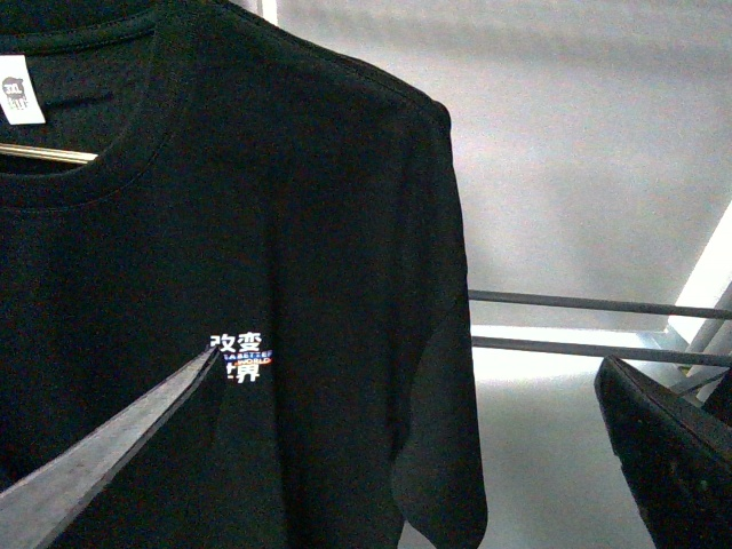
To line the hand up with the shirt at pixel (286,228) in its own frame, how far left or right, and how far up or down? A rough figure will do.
54 millimetres to the left and 35 millimetres down.

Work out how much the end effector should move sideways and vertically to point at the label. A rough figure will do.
188 millimetres to the left and 37 millimetres up.

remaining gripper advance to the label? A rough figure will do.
Approx. 175 millimetres.

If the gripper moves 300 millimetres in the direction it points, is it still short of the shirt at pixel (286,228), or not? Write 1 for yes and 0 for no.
0

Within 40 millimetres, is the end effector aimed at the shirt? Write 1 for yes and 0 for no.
0

